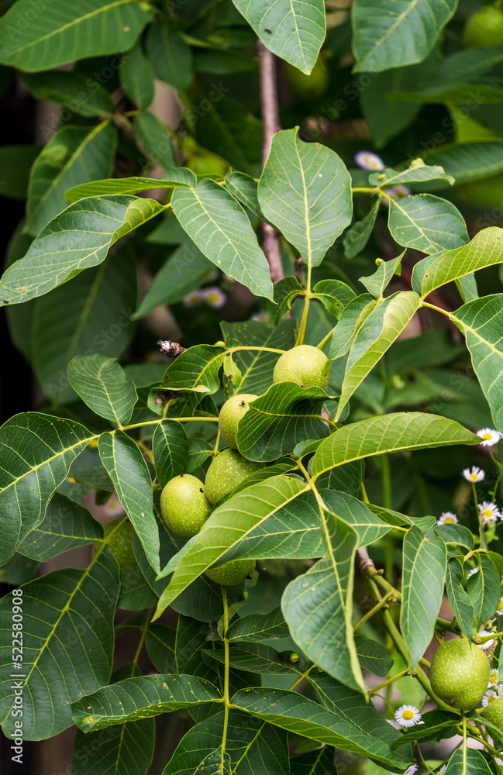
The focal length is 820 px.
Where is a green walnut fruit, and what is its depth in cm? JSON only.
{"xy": [459, 673], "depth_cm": 50.9}
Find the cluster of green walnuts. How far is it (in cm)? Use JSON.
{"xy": [230, 463], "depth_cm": 54.8}
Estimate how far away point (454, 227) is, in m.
0.63
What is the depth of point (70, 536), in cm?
62.7
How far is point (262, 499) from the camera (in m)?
0.48
